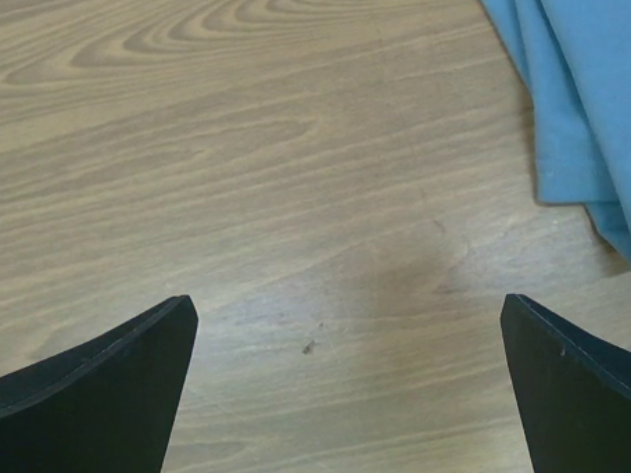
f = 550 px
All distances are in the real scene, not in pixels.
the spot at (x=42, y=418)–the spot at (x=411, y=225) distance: 0.231m
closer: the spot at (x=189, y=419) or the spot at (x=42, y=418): The spot at (x=42, y=418)
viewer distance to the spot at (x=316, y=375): 0.300m
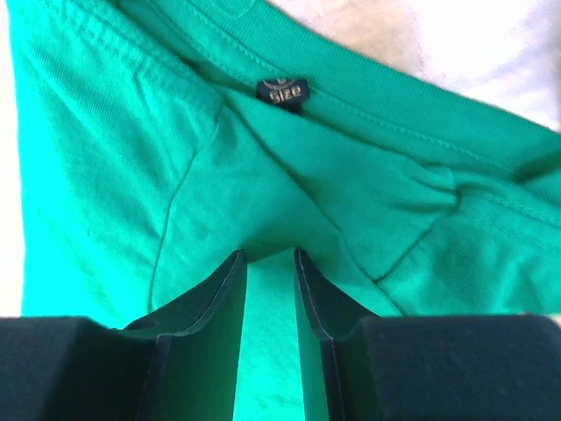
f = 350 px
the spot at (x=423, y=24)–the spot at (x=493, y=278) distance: 0.089m
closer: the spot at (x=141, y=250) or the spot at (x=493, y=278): The spot at (x=493, y=278)
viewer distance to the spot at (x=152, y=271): 0.157m
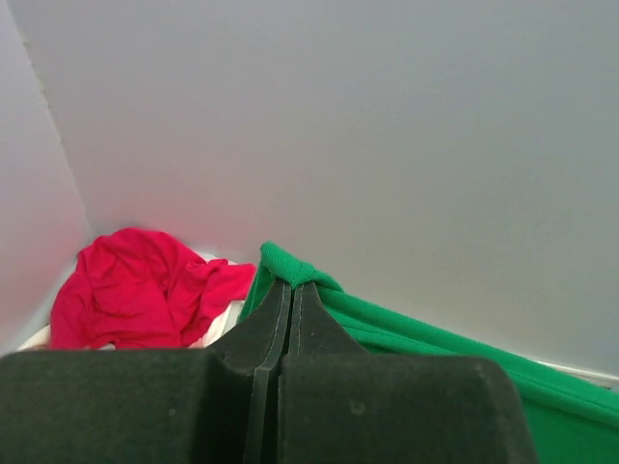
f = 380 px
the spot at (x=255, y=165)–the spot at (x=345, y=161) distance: 0.119m
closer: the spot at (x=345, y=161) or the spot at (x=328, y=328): The spot at (x=328, y=328)
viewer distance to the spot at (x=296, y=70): 0.405m
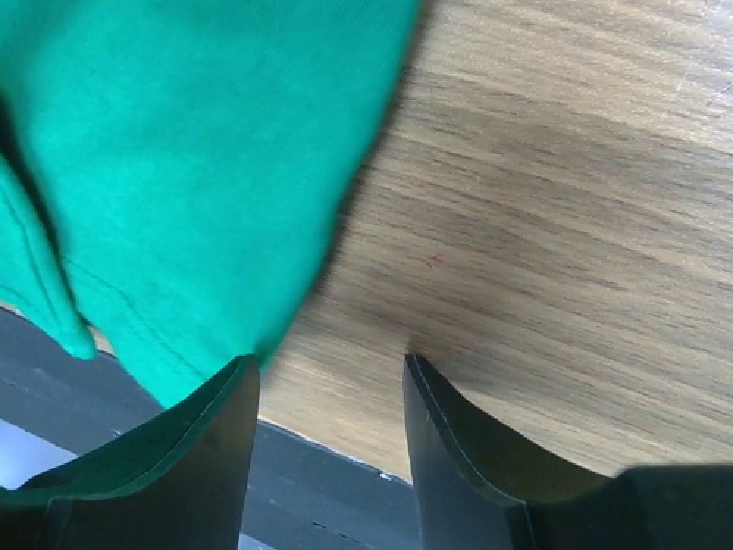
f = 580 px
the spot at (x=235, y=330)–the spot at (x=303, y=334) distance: 0.019m
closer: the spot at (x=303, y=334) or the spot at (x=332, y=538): The spot at (x=303, y=334)
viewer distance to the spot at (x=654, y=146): 0.090m
